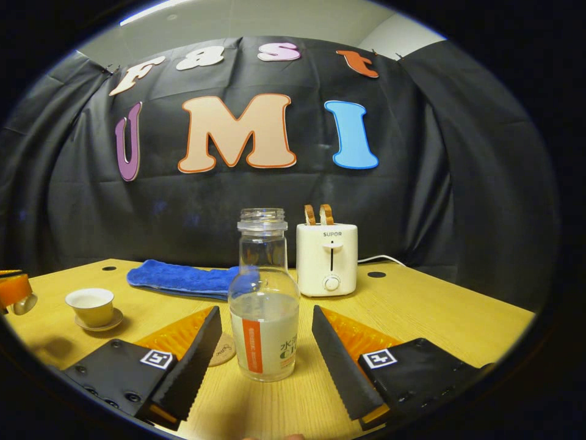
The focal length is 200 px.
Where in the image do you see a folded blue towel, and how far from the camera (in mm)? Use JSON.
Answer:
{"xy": [177, 278], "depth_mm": 376}

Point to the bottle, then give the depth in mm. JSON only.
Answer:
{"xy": [265, 330], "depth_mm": 133}

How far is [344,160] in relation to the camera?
63.2 cm

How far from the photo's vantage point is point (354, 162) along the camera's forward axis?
2.088 ft

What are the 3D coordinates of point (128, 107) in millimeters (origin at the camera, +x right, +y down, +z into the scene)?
(-639, -538, 436)

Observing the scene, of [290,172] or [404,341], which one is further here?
[290,172]

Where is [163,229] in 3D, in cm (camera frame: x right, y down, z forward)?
(-44.4, 3.5, 56.0)

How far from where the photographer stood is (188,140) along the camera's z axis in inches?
21.34

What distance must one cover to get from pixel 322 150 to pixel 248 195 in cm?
30.6

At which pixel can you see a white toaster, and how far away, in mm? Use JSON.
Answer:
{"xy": [326, 260], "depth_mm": 395}

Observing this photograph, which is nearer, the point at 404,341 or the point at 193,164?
the point at 404,341

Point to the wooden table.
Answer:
[429, 317]

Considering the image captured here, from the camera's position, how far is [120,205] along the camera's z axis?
48.2 centimetres

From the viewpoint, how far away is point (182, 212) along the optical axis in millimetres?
569

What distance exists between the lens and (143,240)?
53.7cm

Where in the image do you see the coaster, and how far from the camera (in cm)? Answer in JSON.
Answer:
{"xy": [224, 352], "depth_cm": 18.9}

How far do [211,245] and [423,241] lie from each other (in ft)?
2.648

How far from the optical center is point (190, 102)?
52.8 centimetres

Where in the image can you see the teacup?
(90, 305)

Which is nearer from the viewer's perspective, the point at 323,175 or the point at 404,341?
the point at 404,341

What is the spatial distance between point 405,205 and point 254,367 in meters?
0.739

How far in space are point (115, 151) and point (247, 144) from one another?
538 millimetres

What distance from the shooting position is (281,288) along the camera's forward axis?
0.488ft
